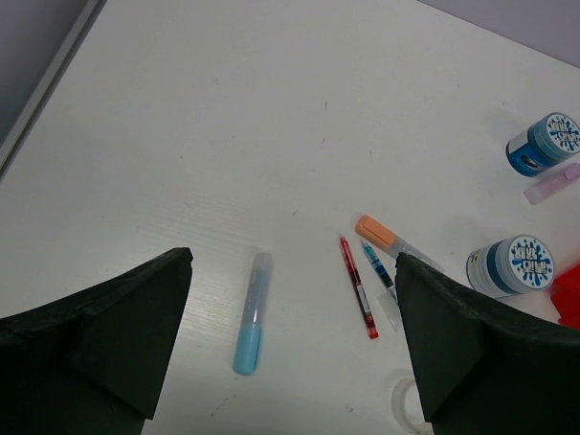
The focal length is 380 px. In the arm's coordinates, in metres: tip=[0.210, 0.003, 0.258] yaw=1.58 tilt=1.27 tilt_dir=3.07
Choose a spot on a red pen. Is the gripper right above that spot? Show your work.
Red pen: at (347, 256)
Spot straight below the gripper: (233, 321)
Offset right in the image: about 0.121 m
Offset up in the image: about 0.075 m
Image right, in the arm's axes = (cos(yaw), sin(yaw)) = (cos(1.58), sin(1.58)) = (-0.009, 1.000)
Image up, in the arm's axes = (-sin(yaw), cos(yaw)) = (-1.000, -0.009)
Move = offset right * image right + offset up * image up = 0.121 * (-0.009, 1.000) + 0.075 * (-1.000, -0.009) = (-0.076, 0.120) m
New position = tip + move = (0.210, 0.003) + (-0.076, 0.120) = (0.134, 0.123) m
Distance to move = sqrt((-0.076)^2 + 0.120^2) = 0.142 m
Lined up (within 0.02 m)? 0.142 >= 0.02, so no
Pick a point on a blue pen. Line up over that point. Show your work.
Blue pen: at (250, 335)
Spot straight below the gripper: (233, 321)
Offset right in the image: about 0.015 m
Offset up in the image: about -0.014 m
Image right, in the arm's axes = (cos(yaw), sin(yaw)) = (cos(1.58), sin(1.58)) = (-0.009, 1.000)
Image up, in the arm's axes = (-sin(yaw), cos(yaw)) = (-1.000, -0.009)
Move = offset right * image right + offset up * image up = 0.015 * (-0.009, 1.000) + (-0.014) * (-1.000, -0.009) = (0.014, 0.015) m
New position = tip + move = (0.210, 0.003) + (0.014, 0.015) = (0.224, 0.018) m
Distance to move = sqrt(0.014^2 + 0.015^2) = 0.021 m
Lined up before the move (within 0.02 m)? 0.021 >= 0.02, so no
